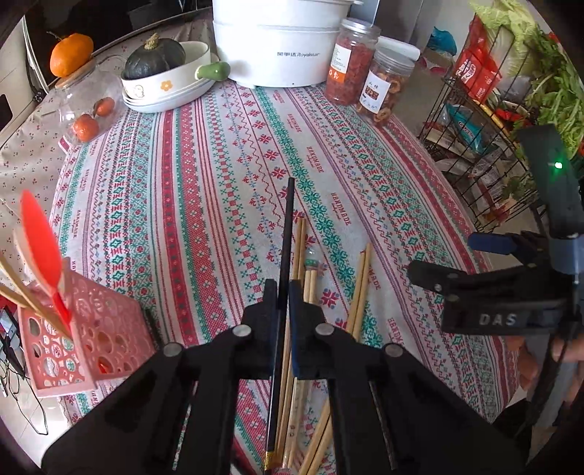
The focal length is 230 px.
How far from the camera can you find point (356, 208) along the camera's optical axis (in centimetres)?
22.9

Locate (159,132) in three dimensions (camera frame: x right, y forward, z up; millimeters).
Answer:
(-171, 258, 137)

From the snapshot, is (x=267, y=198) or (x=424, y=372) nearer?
(x=424, y=372)

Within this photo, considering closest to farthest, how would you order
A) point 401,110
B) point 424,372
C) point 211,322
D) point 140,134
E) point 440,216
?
point 424,372 → point 211,322 → point 440,216 → point 140,134 → point 401,110

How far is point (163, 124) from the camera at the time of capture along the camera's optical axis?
26.6 cm

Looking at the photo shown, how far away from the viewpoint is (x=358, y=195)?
0.235m

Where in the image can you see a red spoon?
[39, 249]

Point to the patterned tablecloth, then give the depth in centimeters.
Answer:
(204, 175), 23.2 centimeters

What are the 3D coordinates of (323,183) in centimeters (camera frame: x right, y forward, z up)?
(4.5, 23.9, 5.0)

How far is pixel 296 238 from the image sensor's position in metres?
0.206

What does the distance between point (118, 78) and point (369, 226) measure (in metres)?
0.447

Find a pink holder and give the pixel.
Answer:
[91,346]

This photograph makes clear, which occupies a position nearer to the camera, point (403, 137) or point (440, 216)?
point (440, 216)

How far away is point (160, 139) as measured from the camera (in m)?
0.252

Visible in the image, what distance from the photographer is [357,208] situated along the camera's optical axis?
0.749ft

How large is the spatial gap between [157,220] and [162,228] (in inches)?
0.50

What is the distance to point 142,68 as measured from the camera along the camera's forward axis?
206 mm

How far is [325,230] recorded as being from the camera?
21.3cm

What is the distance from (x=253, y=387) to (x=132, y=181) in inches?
9.90

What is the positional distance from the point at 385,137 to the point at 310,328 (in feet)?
1.009
